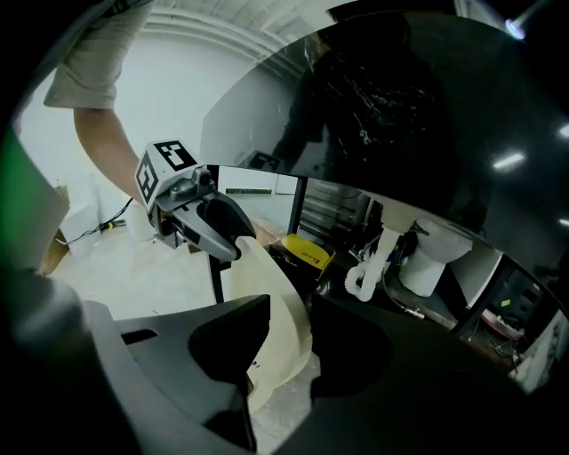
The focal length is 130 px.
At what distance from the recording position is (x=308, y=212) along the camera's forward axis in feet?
3.26

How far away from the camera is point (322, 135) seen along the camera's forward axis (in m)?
0.08

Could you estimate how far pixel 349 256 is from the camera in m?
0.76

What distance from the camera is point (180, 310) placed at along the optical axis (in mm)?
559

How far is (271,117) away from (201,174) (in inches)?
4.97

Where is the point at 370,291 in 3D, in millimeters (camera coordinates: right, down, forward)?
(251, 183, 351)

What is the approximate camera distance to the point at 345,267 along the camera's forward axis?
0.63 m

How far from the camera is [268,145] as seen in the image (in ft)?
0.40

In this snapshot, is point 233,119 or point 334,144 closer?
point 334,144

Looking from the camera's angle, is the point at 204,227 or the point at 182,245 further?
the point at 182,245

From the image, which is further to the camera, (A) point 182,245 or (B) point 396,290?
(A) point 182,245

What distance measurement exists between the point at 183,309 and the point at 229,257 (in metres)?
0.76

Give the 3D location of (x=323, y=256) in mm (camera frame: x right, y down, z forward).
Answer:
(152, 110, 557)

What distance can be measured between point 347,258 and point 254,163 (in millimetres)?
731

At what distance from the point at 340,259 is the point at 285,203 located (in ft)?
5.78

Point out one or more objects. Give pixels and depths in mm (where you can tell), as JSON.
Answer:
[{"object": "white toilet", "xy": [429, 258]}, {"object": "yellow box", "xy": [307, 252], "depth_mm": 563}]

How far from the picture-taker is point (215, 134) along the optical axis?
0.22 metres

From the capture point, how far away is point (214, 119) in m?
0.22
